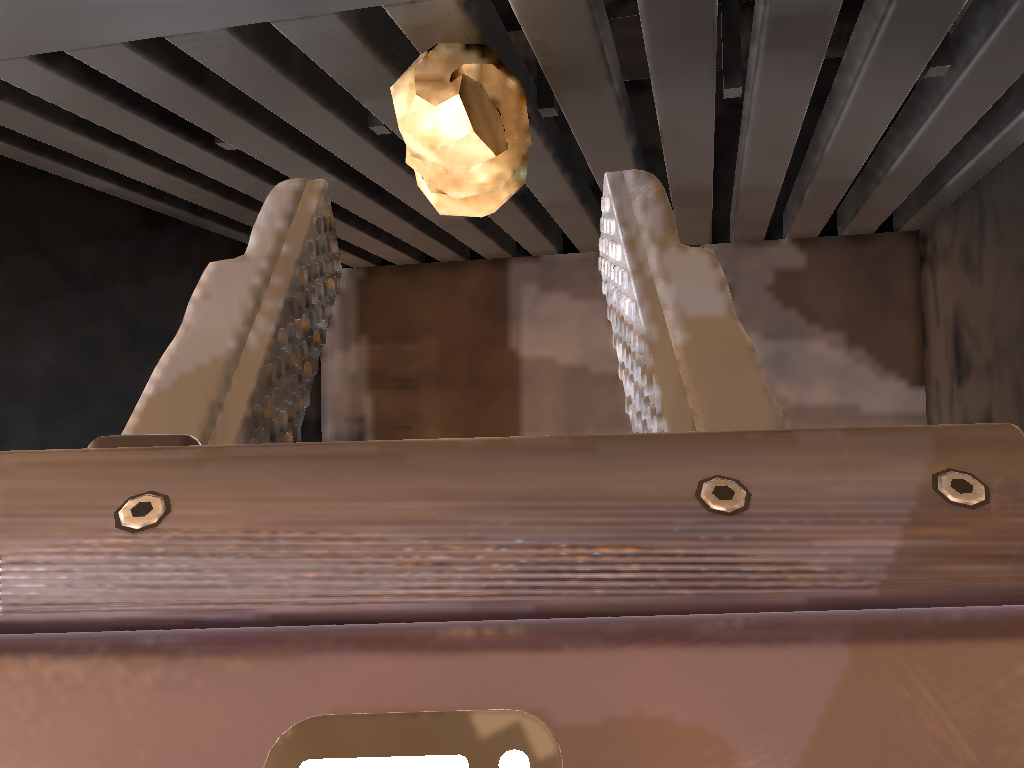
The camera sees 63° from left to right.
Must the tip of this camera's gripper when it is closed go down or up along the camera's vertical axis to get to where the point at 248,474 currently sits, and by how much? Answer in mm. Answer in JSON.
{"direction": "down", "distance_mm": 39}

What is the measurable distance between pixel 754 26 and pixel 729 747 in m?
0.160

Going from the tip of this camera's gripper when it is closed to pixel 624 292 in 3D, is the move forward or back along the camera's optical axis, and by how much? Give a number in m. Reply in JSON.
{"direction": "back", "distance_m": 0.028}

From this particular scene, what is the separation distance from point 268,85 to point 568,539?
0.147 m

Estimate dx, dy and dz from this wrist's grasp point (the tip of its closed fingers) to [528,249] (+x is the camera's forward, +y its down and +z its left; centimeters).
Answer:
(20.6, -2.8, -1.6)

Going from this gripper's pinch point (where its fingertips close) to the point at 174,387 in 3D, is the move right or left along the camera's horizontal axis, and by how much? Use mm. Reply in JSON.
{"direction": "left", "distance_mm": 34}

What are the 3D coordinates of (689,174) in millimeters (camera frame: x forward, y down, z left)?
(256, -64, -54)

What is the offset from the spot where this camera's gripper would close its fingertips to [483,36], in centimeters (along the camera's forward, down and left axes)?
(0.1, -3.6, -0.3)

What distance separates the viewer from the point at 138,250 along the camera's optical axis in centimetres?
27.7

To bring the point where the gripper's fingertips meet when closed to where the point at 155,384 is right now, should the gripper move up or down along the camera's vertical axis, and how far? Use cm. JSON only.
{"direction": "down", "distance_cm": 3.1}

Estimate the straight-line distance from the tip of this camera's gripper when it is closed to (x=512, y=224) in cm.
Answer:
16.0

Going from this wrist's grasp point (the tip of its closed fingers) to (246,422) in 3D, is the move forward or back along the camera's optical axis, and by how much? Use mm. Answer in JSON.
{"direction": "back", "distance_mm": 58}

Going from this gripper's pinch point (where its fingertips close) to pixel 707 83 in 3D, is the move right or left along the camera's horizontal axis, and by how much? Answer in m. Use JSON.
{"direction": "right", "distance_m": 0.052}

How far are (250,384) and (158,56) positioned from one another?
0.099 metres

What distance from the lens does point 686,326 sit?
114mm

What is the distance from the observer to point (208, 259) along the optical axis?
0.316m

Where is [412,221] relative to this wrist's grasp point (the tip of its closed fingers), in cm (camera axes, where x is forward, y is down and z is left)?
(15.4, -3.0, 2.9)

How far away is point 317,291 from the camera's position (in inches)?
5.54

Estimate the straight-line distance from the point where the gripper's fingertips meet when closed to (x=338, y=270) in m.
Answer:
0.027

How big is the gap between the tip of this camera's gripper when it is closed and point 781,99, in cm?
8.7
